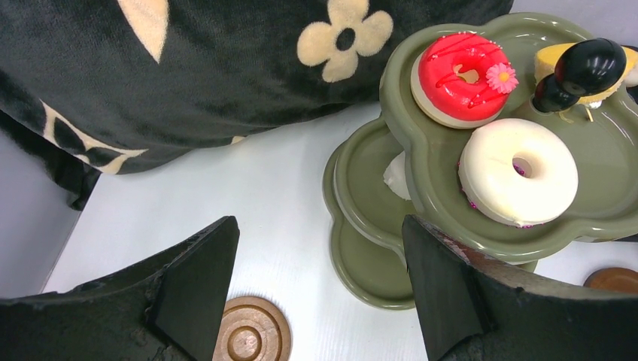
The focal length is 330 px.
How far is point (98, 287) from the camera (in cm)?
7.3
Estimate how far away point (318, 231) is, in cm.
44.6
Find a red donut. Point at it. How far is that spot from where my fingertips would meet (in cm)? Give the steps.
Where the fingertips would meet: pixel (319, 222), depth ≈ 14.9 cm
Red donut: pixel (461, 101), depth ≈ 20.5 cm
Forward = object depth - fingertip depth = 20.5 - 14.9 = 5.6 cm
Right of the fingertips ≈ 8.9 cm
Down from the fingertips ≈ -6.9 cm
Straight-line distance = sqrt(forward^2 + right^2 + down^2) = sqrt(5.6^2 + 8.9^2 + (-6.9)^2) = 12.6 cm
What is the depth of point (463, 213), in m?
0.204
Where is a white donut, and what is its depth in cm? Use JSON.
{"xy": [524, 201], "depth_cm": 18.5}
